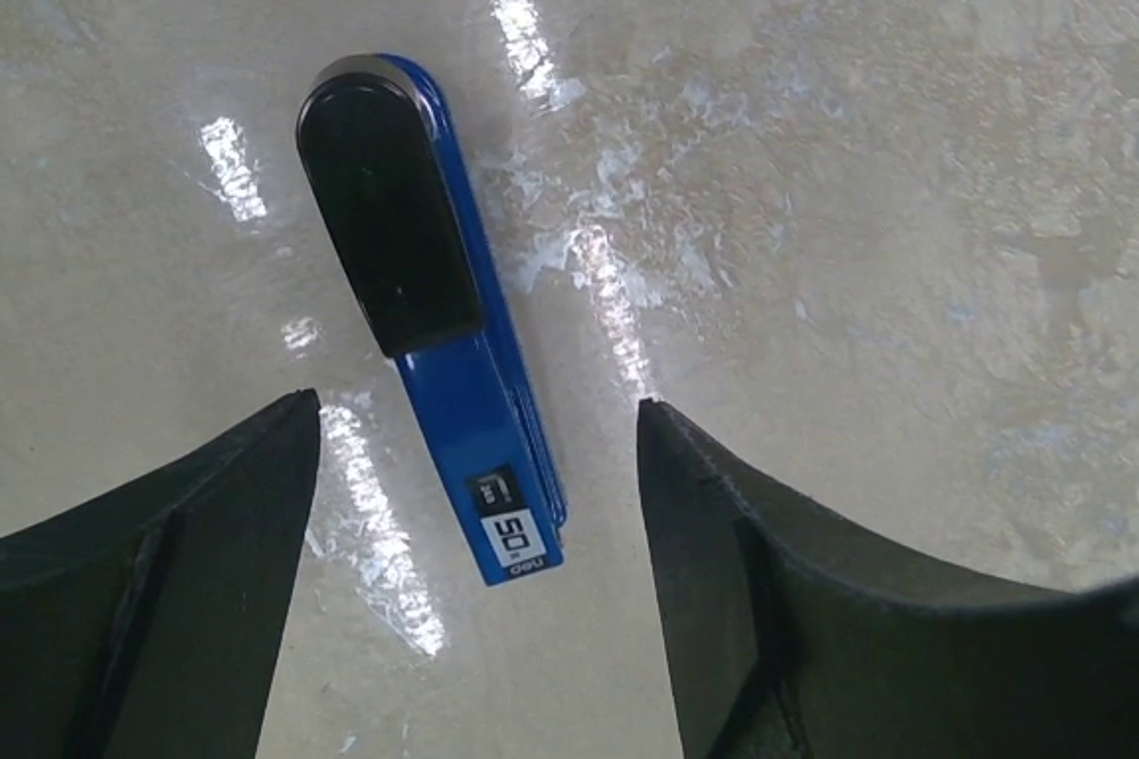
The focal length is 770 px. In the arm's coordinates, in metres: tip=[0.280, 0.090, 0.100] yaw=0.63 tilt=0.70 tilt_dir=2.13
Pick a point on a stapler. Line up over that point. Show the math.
Stapler: at (469, 404)
Going straight down, the gripper lands at: (472, 367)
Offset right in the image ≈ 0.000 m
Offset up in the image ≈ -0.010 m
Image right, in the arm's axes = (cos(yaw), sin(yaw)) = (cos(0.63), sin(0.63)) = (0.808, 0.589)
Image up, in the arm's axes = (-sin(yaw), cos(yaw)) = (-0.589, 0.808)
Move = offset right * image right + offset up * image up = 0.000 * (0.808, 0.589) + (-0.010) * (-0.589, 0.808) = (0.006, -0.008) m
Goal = tip + move = (0.280, 0.090) + (0.006, -0.008) = (0.286, 0.082) m
Distance to move = sqrt(0.006^2 + (-0.008)^2) = 0.010 m
Lined up to begin with (within 0.02 m)? 0.010 < 0.02, so yes
